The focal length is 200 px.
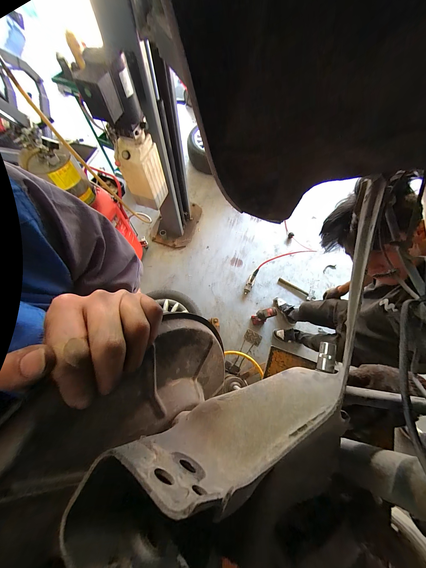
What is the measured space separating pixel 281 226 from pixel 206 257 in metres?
0.858

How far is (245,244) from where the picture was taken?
2.064 m

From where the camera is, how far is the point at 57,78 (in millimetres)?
1375

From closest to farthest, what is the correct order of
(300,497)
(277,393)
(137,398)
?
1. (137,398)
2. (277,393)
3. (300,497)

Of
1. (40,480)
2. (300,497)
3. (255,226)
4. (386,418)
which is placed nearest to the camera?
(40,480)

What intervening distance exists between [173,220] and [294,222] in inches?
48.64

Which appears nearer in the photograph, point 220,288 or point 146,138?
point 146,138

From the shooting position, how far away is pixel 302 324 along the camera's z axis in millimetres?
1648

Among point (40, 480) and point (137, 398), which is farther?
point (137, 398)

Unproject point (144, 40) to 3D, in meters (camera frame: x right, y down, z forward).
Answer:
(-0.287, -1.019, 0.835)

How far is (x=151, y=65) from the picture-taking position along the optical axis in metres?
0.978

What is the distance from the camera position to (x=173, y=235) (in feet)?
6.884

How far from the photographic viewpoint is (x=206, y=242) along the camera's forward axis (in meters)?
2.076

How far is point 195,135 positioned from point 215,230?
1.156m

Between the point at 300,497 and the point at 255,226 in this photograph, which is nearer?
the point at 300,497

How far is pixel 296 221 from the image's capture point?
2.055 metres

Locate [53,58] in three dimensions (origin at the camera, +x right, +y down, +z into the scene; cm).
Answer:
(-107.9, -152.5, 135.1)

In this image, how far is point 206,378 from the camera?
28.9 cm

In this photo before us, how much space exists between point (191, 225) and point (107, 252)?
6.414 feet

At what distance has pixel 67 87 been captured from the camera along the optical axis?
143.1 centimetres

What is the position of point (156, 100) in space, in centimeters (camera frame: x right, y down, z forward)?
(-32.6, -105.7, 115.1)

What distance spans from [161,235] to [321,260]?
162.5 centimetres

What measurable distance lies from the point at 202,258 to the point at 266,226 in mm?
754
